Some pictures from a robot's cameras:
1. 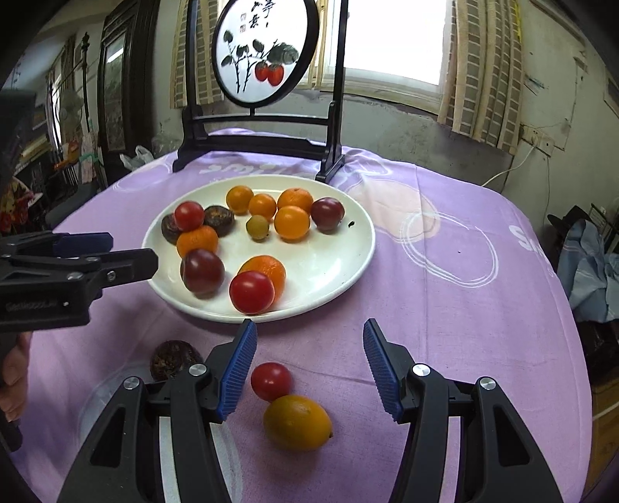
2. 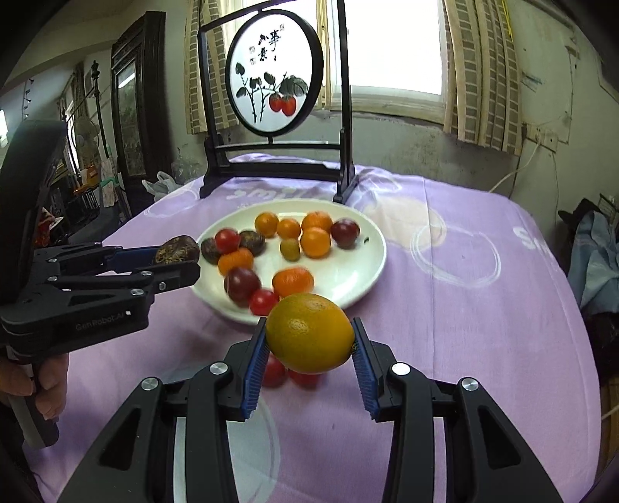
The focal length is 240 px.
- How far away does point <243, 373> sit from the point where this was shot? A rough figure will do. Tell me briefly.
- Around 8 cm.
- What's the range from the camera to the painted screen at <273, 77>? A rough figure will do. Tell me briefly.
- 36 cm from the camera.
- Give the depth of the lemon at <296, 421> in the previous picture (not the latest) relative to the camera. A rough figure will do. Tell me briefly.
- Roughly 11 cm from the viewpoint.
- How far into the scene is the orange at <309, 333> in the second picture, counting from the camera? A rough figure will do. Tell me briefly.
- Close to 10 cm.
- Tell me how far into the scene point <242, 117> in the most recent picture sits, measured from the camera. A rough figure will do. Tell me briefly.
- Approximately 48 cm.
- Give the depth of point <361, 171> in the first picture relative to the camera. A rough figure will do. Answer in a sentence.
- It's roughly 43 cm from the lens.
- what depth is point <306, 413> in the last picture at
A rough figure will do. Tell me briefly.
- Estimated at 17 cm.
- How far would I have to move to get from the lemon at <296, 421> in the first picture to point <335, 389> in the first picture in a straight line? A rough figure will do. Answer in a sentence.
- My estimate is 5 cm.
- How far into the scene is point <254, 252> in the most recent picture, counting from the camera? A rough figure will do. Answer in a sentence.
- Point <254, 252> in the most recent picture sits about 31 cm away.
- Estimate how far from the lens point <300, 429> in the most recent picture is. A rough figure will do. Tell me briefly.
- Maybe 16 cm.
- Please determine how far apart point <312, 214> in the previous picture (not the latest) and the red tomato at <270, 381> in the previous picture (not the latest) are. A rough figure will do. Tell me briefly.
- 19 cm
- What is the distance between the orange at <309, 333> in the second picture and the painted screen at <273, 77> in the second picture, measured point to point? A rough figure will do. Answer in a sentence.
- It's about 48 cm.
